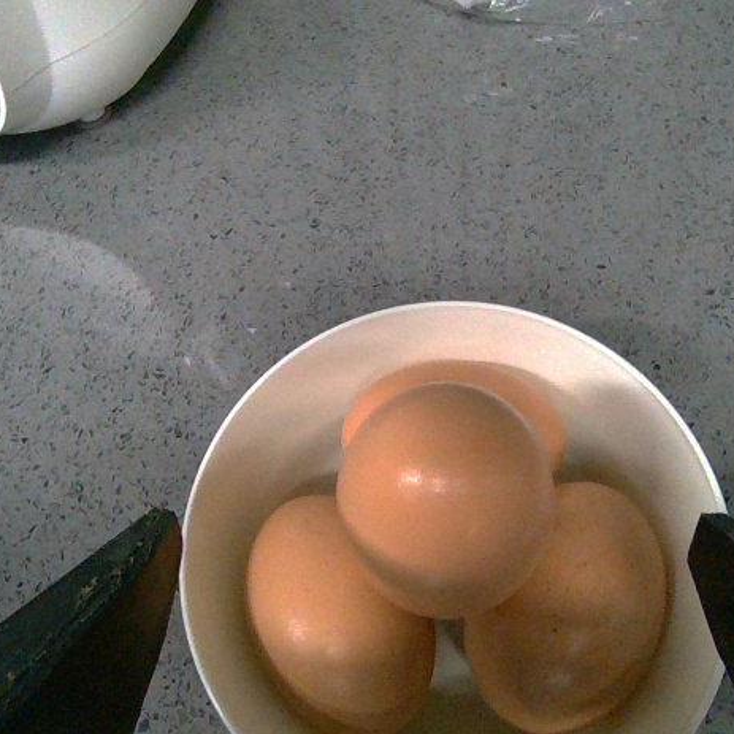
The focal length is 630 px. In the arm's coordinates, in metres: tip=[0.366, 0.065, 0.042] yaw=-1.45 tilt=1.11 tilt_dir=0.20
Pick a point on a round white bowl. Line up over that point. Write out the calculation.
Round white bowl: at (273, 451)
Where the gripper would land: (426, 548)
Error right in the image ≈ -0.040 m
Error up in the image ≈ 0.038 m
Image right, in the arm's axes = (cos(yaw), sin(yaw)) = (cos(-1.45), sin(-1.45)) = (0.121, -0.993)
Image up, in the arm's axes = (-sin(yaw), cos(yaw)) = (0.993, 0.121)
Move = error right × image right + error up × image up = -0.040 × (0.121, -0.993) + 0.038 × (0.993, 0.121) = (0.033, 0.044) m
Goal = tip + move = (0.366, 0.065) + (0.033, 0.044) = (0.399, 0.109) m
Length of the move = √(0.033² + 0.044²) = 0.055 m
Lined up before moving (within 0.02 m)? 0.055 ≥ 0.02, so no
